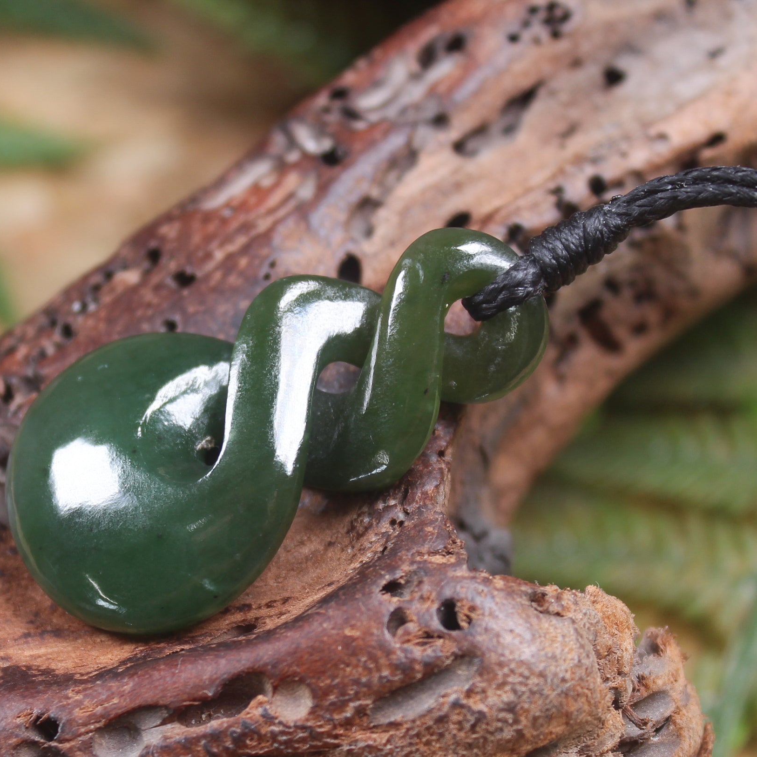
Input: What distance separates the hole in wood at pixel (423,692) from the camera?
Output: around 93 millimetres
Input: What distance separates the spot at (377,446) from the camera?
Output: around 100 millimetres
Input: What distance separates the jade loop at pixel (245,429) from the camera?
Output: around 98 millimetres
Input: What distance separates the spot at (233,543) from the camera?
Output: around 97 millimetres
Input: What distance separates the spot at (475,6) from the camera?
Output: around 129 millimetres
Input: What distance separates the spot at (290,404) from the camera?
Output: around 98 millimetres
